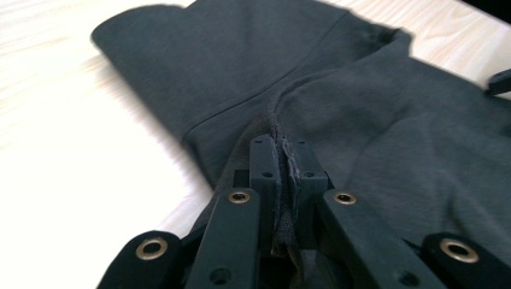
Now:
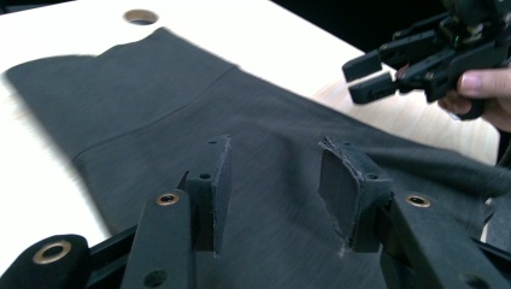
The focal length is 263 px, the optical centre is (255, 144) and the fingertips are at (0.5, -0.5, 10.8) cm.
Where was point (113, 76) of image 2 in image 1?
[208, 30]
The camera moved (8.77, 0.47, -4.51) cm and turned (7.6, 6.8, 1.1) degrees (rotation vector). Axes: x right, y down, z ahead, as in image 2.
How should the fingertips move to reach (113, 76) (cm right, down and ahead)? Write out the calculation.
Match in image 1: (208, 30)
Lens distortion: small
Corrected for the turn = (208, 30) rotated by (-7.6, -6.8, -1.1) degrees = (176, 68)
Disparity in x = 176 - 113 = 63 px
Pixels from centre = 176 - 255 = -79 px
Depth = (focal length · move right - pixels from centre · move ahead) / disparity = (263 · 8.77 - (-79) · (-4.51)) / 63 = (2306.51 - 356.29) / 63 = 1950.22 / 63 = 31.0 cm
Right of the camera ≈ -16.9 cm
Down from the camera ≈ -8.2 cm
From the fingertips = (right, down, depth) - fingertips = (-16.9, -8.2, 31.0) - (0.5, -0.5, 10.8) = (-17.4, -7.7, 20.2) cm
If I closed now, would that point be between the fingertips? no
